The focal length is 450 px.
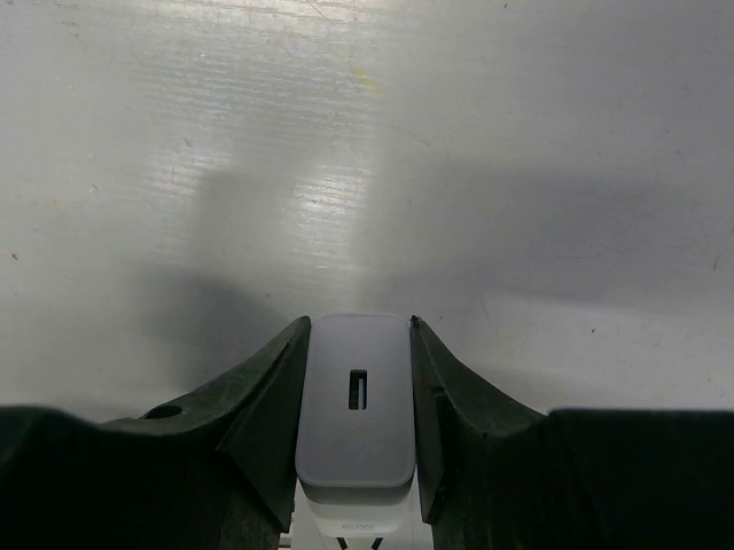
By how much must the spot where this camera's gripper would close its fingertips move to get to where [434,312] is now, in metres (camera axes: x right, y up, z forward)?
(0.028, 0.003, 0.030)

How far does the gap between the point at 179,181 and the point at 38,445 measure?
15.2 centimetres

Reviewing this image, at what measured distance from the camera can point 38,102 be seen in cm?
16.5

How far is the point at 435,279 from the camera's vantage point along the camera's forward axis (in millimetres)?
172

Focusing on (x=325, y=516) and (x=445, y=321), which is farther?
(x=445, y=321)

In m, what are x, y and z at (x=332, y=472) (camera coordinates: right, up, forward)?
(-0.011, -0.048, 0.108)

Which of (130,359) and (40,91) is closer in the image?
(40,91)

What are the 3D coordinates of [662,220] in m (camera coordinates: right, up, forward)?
(0.094, 0.017, 0.147)

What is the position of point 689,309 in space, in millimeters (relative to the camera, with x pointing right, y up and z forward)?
(113, -13, 160)

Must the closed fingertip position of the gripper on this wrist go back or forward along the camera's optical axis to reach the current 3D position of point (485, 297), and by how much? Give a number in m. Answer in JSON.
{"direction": "forward", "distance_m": 0.023}

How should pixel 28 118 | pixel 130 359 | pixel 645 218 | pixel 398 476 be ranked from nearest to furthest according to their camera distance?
pixel 398 476 → pixel 645 218 → pixel 28 118 → pixel 130 359

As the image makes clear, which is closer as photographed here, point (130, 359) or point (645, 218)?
point (645, 218)

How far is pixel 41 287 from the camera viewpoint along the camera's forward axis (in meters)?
0.209

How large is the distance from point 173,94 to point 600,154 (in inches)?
5.66

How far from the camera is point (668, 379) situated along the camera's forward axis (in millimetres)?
176

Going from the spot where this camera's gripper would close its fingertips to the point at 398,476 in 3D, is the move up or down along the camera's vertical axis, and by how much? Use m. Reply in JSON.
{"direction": "down", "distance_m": 0.030}

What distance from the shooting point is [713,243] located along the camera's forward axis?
0.485ft

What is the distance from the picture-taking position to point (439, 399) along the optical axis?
0.083 meters

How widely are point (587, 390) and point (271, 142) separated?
6.22 inches

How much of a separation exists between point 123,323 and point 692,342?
0.242 m

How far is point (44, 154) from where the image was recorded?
0.175m

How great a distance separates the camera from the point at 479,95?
139 mm

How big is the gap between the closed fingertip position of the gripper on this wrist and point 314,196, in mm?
52

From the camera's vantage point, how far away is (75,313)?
21.4 centimetres

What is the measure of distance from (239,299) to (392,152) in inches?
3.63

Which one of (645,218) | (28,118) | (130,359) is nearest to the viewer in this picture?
(645,218)

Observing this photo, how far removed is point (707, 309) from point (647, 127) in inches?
2.83
